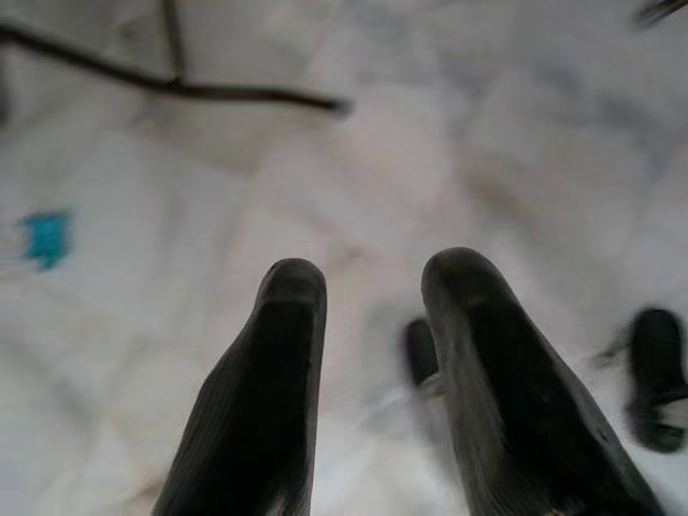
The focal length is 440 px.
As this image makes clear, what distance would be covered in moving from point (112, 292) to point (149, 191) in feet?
0.57

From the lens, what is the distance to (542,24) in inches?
28.37

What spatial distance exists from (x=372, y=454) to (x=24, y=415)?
1.846 feet

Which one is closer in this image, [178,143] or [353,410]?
[353,410]

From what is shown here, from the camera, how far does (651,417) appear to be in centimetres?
56.6

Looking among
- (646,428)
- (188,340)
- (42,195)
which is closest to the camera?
(646,428)

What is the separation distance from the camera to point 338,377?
2.153ft

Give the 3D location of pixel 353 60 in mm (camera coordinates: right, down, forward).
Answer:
(11, -320, 713)

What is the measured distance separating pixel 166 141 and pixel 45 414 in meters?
0.48

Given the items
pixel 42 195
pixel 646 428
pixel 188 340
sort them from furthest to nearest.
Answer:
1. pixel 42 195
2. pixel 188 340
3. pixel 646 428

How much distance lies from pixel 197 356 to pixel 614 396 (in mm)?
596

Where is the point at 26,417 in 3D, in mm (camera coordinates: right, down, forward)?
(-515, 254, 718)

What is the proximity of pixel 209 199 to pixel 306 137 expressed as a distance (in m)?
0.19

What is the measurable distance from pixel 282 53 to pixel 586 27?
1.635 feet

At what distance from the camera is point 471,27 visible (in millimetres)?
717

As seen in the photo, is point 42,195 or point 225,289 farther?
point 42,195

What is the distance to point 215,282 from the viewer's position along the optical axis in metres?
0.69

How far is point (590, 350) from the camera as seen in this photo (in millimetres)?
611

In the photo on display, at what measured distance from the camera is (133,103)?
0.75m

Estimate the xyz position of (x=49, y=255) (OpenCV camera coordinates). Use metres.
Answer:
(-0.488, -0.008, 0.733)

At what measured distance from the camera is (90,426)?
2.291ft

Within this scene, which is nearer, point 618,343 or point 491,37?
point 618,343

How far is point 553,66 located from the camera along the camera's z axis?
2.332ft
